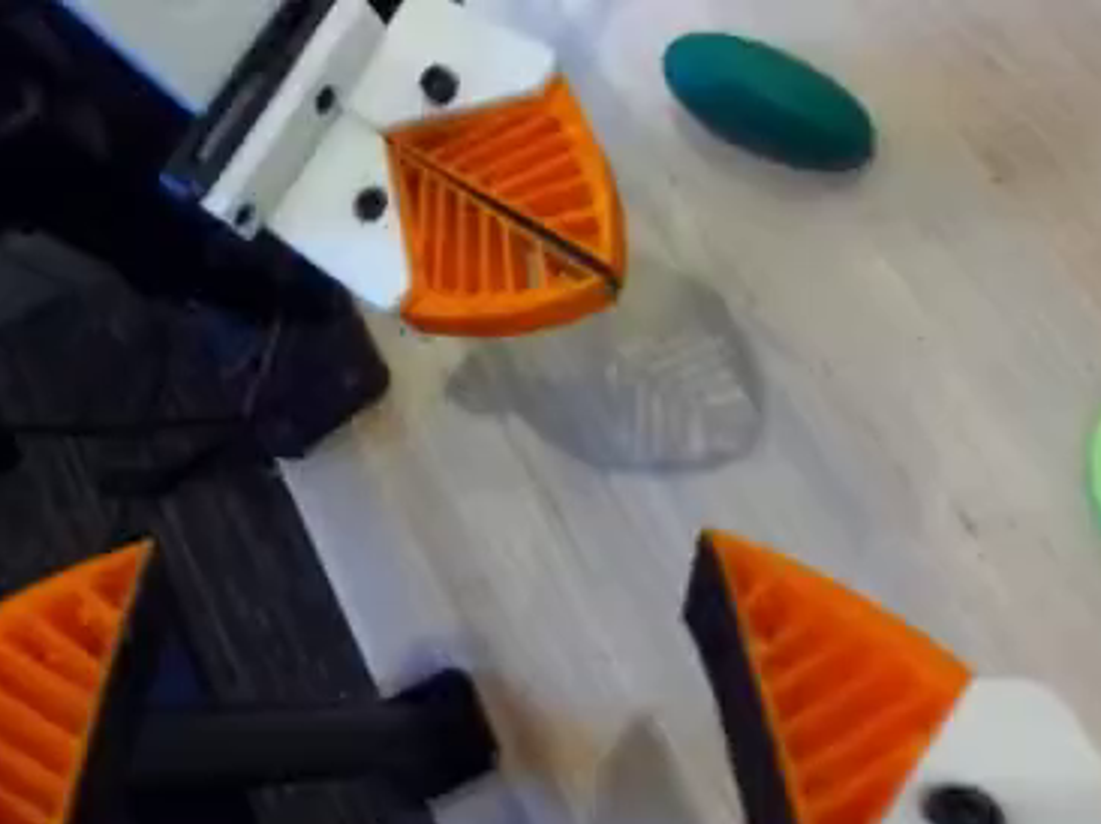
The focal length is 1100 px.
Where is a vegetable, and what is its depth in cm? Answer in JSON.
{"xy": [768, 100], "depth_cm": 41.8}
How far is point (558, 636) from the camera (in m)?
0.457
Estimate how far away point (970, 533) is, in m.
0.391
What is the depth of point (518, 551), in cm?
47.1
